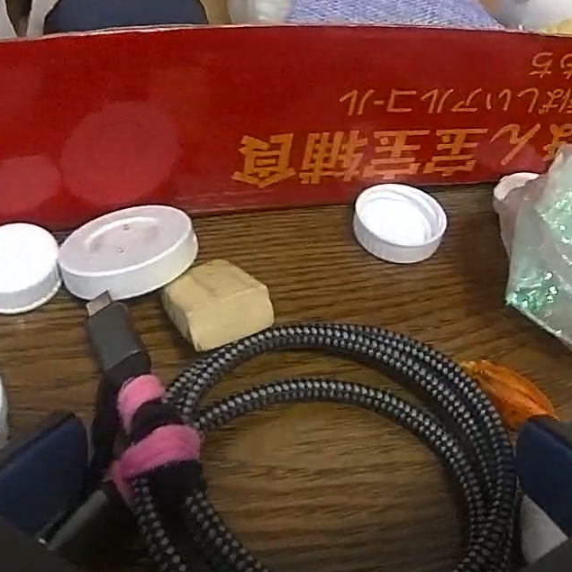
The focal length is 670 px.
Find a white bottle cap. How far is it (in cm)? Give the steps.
Pixel: (125, 253)
Edges: (62, 275), (194, 231)
Apparent size = sqrt((194 - 62)^2 + (275 - 231)^2) = 139 px
True size ≈ 3.9 cm
Distance from the camera = focal length * true size / apparent size = 670 * 3.9 / 139 = 18.8 cm
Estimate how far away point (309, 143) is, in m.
0.205
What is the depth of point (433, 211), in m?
0.222
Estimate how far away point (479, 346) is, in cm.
19.5
